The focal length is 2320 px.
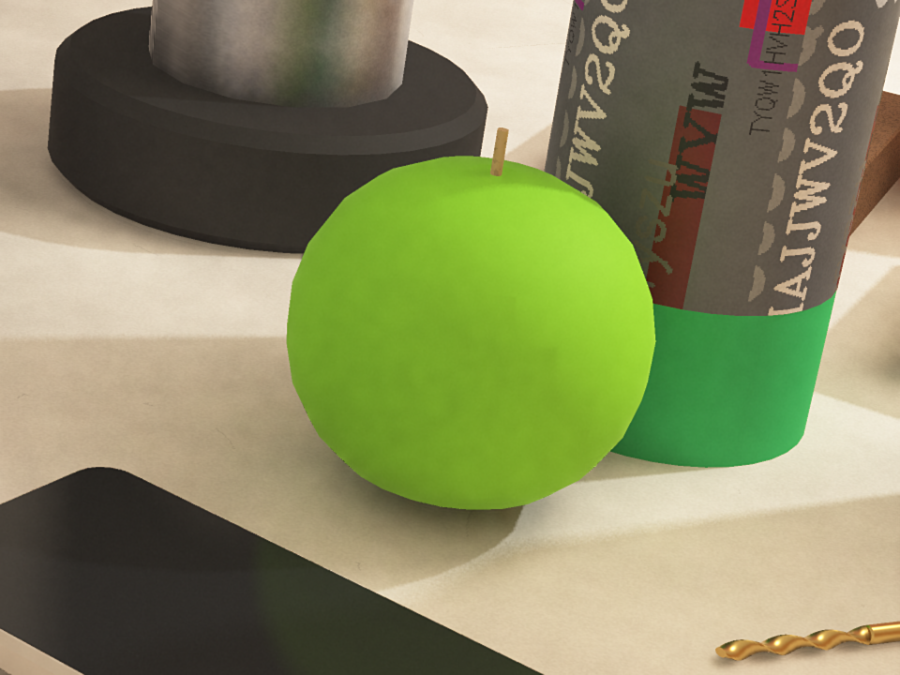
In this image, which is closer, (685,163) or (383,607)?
(383,607)

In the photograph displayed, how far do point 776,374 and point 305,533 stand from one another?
12.7cm

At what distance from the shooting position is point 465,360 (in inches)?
18.73

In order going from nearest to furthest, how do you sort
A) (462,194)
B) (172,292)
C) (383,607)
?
(383,607) → (462,194) → (172,292)

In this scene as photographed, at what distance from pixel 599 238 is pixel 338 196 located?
15.6 cm

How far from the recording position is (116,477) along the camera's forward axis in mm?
492

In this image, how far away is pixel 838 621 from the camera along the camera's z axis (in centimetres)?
49.8

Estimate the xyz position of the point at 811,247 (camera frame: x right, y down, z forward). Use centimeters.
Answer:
(8.4, -2.1, 54.3)

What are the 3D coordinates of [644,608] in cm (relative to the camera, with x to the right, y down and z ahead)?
(4.1, 5.7, 49.0)

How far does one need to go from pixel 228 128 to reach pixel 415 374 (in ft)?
0.564

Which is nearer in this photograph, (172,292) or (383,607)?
(383,607)

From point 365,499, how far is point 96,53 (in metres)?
0.209

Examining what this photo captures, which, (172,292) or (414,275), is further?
(172,292)

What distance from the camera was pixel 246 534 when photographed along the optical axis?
0.478 metres

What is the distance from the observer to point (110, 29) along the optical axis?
692 mm

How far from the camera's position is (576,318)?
482mm

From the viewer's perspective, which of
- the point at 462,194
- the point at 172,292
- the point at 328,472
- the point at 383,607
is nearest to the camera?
the point at 383,607

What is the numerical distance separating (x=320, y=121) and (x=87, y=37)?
0.086 meters

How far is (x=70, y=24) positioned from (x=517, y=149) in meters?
0.170

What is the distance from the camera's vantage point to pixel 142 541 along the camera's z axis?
0.469 metres

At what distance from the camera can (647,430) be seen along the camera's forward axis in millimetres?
553

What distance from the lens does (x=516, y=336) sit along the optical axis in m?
0.476

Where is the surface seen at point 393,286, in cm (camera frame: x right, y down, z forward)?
(-1.2, -1.1, 48.0)
